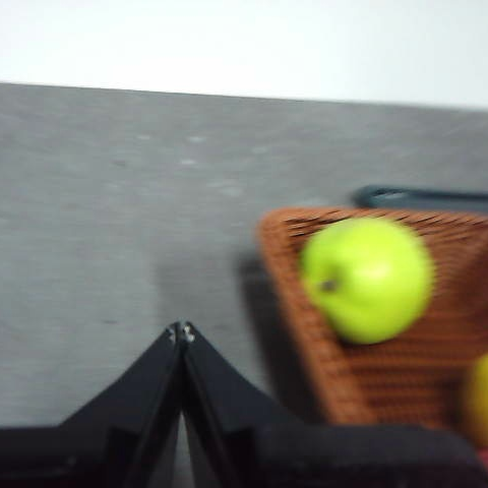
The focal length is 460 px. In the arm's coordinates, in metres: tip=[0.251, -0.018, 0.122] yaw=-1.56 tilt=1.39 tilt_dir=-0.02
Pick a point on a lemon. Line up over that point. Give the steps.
Lemon: pixel (483, 397)
Spot straight below the gripper: below the picture
Error right in the picture ~ 0.157 m
Error up in the picture ~ 0.053 m
Picture right, in the arm's axes = (cos(yaw), sin(yaw)) = (cos(-1.56), sin(-1.56)) = (0.011, -1.000)
Picture up, in the arm's axes = (-sin(yaw), cos(yaw)) = (1.000, 0.011)
Move = error right * picture right + error up * picture up = 0.157 * (0.011, -1.000) + 0.053 * (1.000, 0.011) = (0.055, -0.156) m
Target = tip + move = (0.251, -0.018) + (0.055, -0.156) = (0.306, -0.174) m
Length of the move = sqrt(0.055**2 + (-0.156)**2) = 0.165 m
Already lined up (within 0.02 m)? 0.165 >= 0.02, so no
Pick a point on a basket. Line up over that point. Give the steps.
Basket: pixel (358, 346)
Spot straight below the gripper: below the picture
Error right in the picture ~ 0.123 m
Error up in the picture ~ 0.112 m
Picture right, in the arm's axes = (cos(yaw), sin(yaw)) = (cos(-1.56), sin(-1.56)) = (0.011, -1.000)
Picture up, in the arm's axes = (-sin(yaw), cos(yaw)) = (1.000, 0.011)
Move = error right * picture right + error up * picture up = 0.123 * (0.011, -1.000) + 0.112 * (1.000, 0.011) = (0.113, -0.122) m
Target = tip + move = (0.251, -0.018) + (0.113, -0.122) = (0.364, -0.140) m
Length of the move = sqrt(0.113**2 + (-0.122)**2) = 0.166 m
Already lined up (within 0.02 m)? 0.166 >= 0.02, so no
